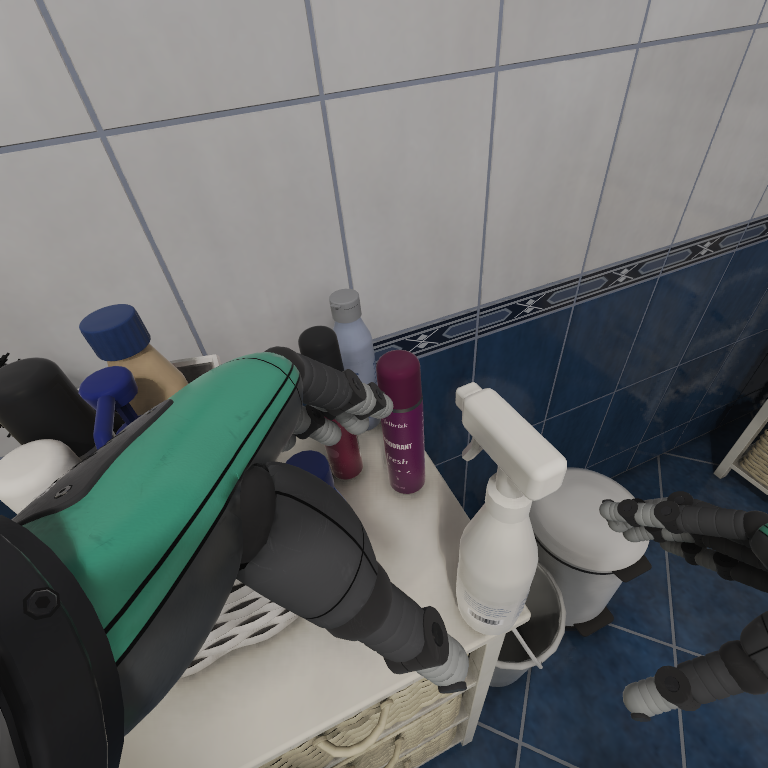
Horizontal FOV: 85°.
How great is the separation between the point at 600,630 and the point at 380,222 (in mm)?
1068

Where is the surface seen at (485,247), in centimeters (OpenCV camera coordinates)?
(14.4, -19.3, 59.3)

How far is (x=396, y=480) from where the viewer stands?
48.0 centimetres

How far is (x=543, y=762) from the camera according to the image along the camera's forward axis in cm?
84.2

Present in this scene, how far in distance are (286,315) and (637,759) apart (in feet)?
3.57

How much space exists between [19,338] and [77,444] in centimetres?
23.4

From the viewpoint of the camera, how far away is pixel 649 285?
0.80 m

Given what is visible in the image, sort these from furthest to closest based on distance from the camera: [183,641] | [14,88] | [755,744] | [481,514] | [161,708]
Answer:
1. [755,744]
2. [161,708]
3. [14,88]
4. [481,514]
5. [183,641]

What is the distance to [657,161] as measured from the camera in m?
0.62

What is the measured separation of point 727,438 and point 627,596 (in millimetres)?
712

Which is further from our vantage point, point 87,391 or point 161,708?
point 161,708

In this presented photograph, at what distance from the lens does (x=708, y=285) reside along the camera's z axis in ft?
2.87

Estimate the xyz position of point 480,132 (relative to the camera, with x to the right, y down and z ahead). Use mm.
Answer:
(113, -295, 491)

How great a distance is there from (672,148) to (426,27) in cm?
43.9

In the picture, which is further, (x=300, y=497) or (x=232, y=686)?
(x=232, y=686)

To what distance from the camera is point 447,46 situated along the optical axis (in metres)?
0.42

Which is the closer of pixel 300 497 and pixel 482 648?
pixel 300 497

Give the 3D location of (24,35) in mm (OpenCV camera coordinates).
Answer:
(-267, -259, 312)

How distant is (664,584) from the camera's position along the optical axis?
106.9 centimetres

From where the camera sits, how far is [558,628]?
780 millimetres

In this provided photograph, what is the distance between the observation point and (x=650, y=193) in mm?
655

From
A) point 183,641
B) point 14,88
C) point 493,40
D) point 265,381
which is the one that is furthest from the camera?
point 493,40

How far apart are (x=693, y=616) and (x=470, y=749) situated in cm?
61.7
